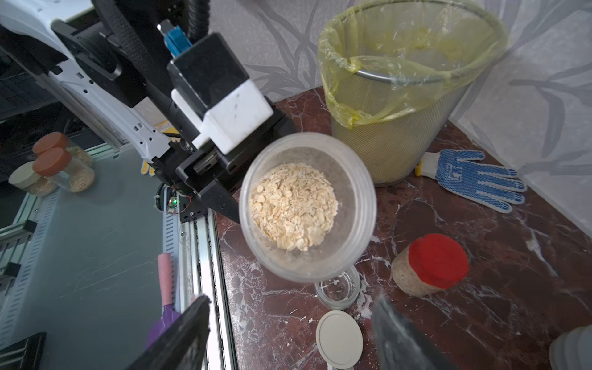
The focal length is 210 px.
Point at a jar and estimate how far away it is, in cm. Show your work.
Position in the image: (56, 165)
Endpoints: (56, 183), (72, 156)
Size in pixels = √((72 − 56)² + (183 − 156)²) = 31 px
Real size ≈ 8.7 cm
Distance = focal length × real size / size in pixels = 210 × 8.7 / 31 = 58.9 cm
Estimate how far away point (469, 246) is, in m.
0.423
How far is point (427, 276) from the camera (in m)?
0.301
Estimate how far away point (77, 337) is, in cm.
43.4
